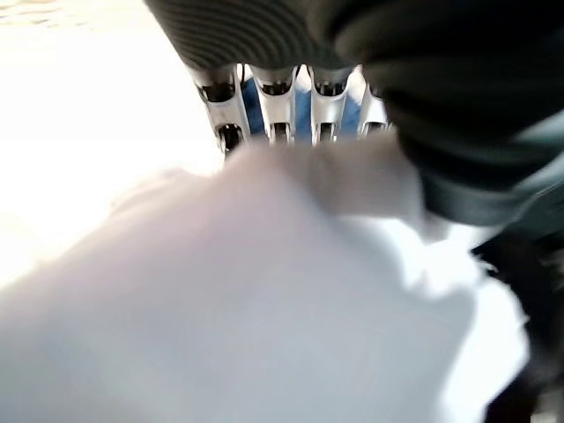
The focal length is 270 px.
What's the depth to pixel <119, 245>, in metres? 0.094 m
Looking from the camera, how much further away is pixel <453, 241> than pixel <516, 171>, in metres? 0.027 m
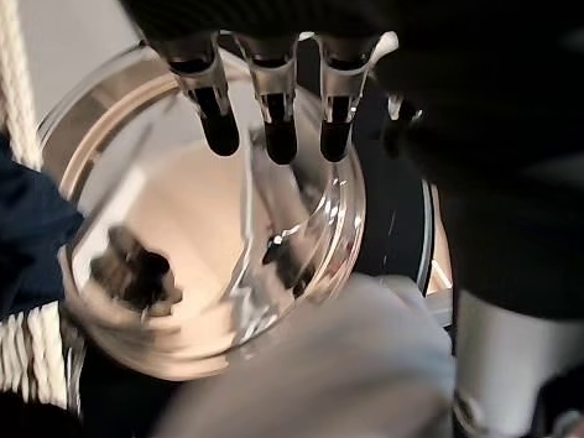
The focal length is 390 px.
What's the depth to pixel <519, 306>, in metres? 0.063 m
